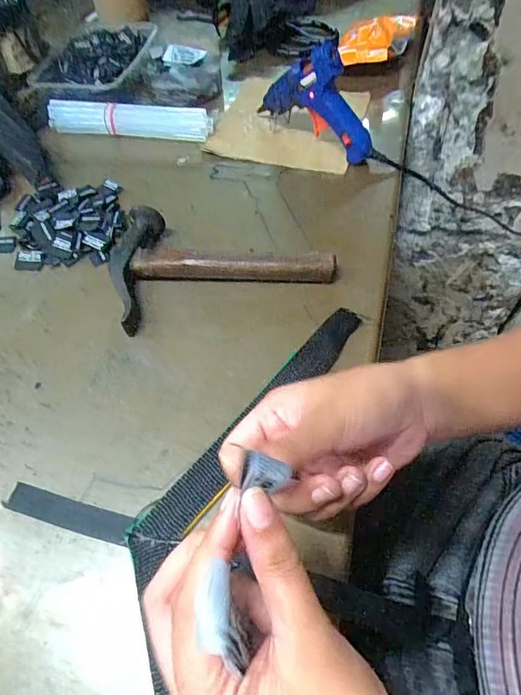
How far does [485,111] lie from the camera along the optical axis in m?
0.415

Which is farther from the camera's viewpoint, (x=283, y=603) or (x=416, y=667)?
(x=416, y=667)

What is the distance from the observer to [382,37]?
0.511 metres

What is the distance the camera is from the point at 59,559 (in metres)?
0.257

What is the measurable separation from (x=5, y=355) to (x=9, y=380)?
26 mm

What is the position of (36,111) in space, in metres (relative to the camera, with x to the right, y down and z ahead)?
(-0.261, -0.275, 0.506)

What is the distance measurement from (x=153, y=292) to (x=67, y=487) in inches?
6.59

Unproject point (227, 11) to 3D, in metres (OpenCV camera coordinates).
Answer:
(-0.050, -0.509, 0.658)

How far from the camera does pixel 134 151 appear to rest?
0.495m

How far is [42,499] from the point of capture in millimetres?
278

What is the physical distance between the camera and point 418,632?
0.330 metres

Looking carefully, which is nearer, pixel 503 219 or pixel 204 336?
pixel 204 336

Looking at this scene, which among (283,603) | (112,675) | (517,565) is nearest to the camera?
(283,603)

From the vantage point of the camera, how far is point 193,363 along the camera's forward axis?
1.089ft

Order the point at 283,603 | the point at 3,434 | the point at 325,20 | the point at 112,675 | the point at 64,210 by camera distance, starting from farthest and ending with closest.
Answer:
the point at 325,20 > the point at 64,210 > the point at 3,434 > the point at 112,675 > the point at 283,603

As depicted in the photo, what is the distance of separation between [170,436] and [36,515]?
0.094m

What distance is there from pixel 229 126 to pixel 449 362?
38.8 cm

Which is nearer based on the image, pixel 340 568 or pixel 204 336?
pixel 340 568

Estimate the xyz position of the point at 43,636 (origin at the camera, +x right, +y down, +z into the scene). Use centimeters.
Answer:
(-11.8, 15.7, 23.6)

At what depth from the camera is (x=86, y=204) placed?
1.411 feet

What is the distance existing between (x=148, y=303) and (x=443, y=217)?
1.221ft

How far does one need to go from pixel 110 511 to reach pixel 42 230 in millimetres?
278

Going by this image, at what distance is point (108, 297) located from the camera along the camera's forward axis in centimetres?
36.5
